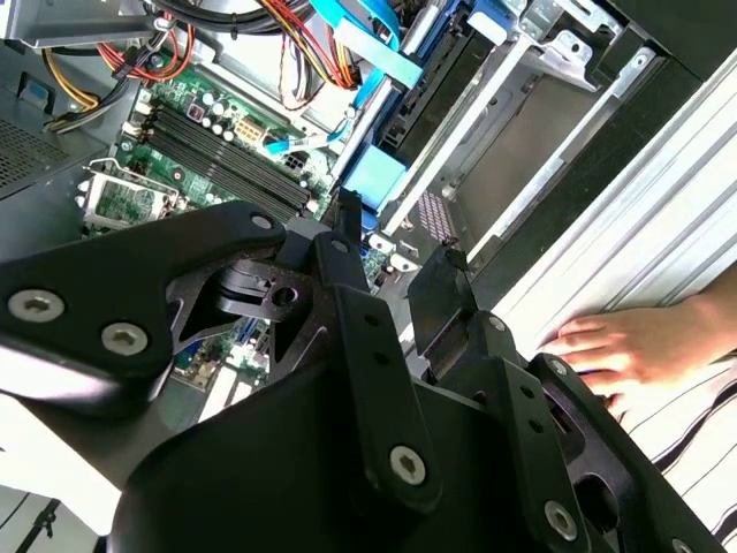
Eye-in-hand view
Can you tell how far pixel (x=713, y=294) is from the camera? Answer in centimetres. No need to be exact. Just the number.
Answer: 42
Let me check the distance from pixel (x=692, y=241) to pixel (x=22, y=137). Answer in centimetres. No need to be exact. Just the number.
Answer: 54
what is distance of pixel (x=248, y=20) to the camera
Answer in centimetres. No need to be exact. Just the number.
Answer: 28
